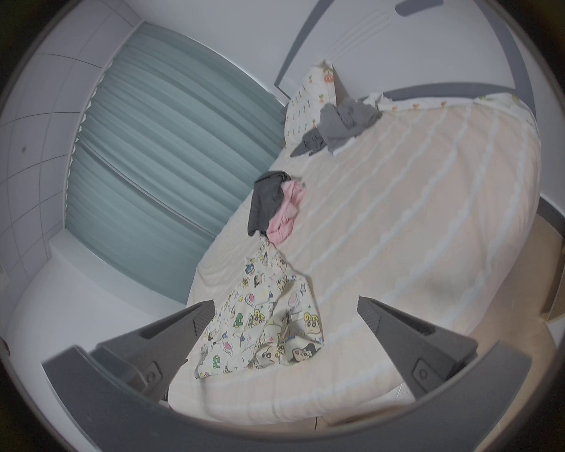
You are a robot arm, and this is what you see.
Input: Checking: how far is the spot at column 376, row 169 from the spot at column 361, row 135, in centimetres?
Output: 24.2 cm
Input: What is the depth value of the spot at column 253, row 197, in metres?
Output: 0.589 m
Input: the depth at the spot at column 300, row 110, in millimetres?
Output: 815 mm
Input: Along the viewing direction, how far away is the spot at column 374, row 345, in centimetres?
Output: 15.9 cm
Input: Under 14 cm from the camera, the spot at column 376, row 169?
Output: No
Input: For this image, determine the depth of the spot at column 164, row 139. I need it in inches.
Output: 47.1 in
